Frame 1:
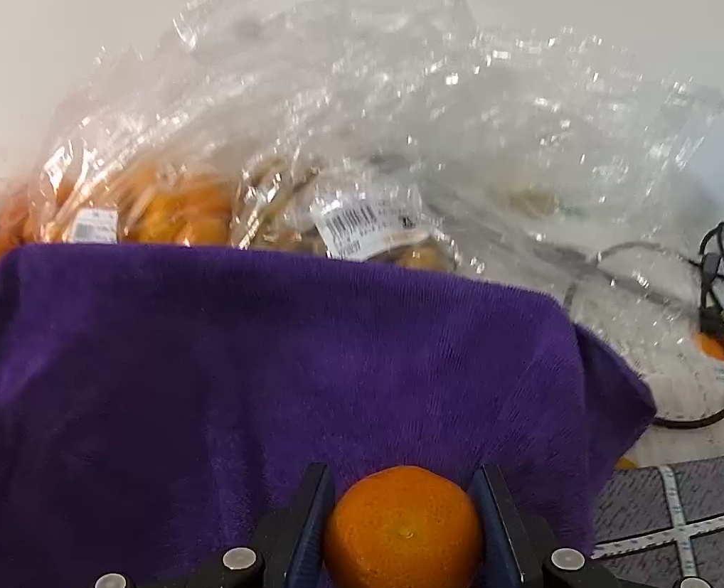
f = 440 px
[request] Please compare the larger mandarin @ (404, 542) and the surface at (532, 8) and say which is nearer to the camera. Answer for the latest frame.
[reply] the larger mandarin @ (404, 542)
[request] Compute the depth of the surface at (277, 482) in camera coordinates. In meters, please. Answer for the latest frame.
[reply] approximately 0.146 meters
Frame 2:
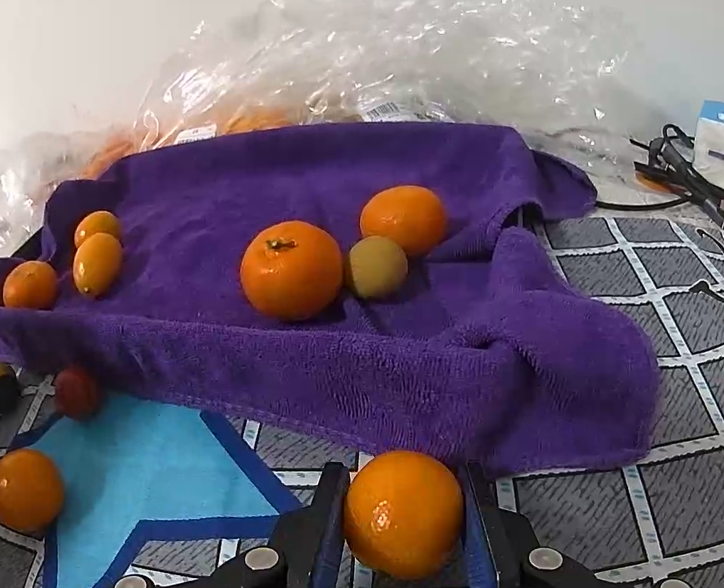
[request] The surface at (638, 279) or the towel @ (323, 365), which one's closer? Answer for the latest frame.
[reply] the towel @ (323, 365)
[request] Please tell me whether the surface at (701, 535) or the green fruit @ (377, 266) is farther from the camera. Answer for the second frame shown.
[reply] the green fruit @ (377, 266)
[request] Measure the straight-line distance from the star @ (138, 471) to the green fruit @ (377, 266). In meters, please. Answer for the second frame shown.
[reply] approximately 0.123 meters
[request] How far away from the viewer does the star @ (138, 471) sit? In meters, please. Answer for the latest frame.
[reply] approximately 0.140 meters
